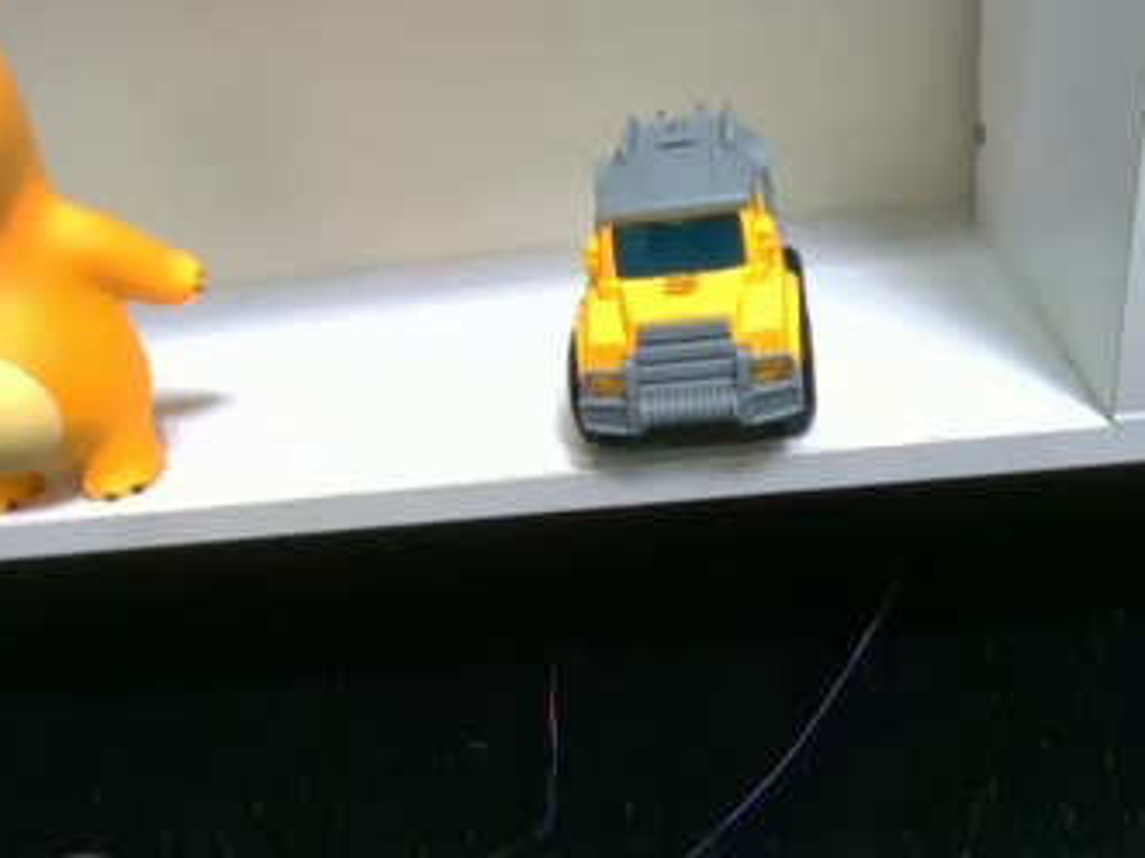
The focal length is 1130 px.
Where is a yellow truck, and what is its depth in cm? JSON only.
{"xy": [690, 333], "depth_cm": 26.4}
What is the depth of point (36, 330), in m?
0.297
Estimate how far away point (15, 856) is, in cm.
34.6
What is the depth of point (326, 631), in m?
0.427
